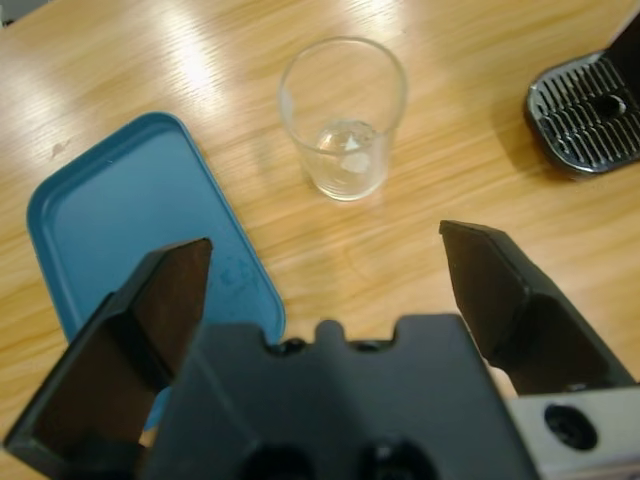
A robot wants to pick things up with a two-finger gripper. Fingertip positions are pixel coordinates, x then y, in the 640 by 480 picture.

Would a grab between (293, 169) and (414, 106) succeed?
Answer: Yes

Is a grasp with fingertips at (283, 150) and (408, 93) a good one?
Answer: Yes

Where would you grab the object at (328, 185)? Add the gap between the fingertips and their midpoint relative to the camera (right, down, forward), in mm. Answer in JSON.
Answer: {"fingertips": [[278, 127], [413, 102]], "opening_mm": 90, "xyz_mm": [12, -95, 195]}

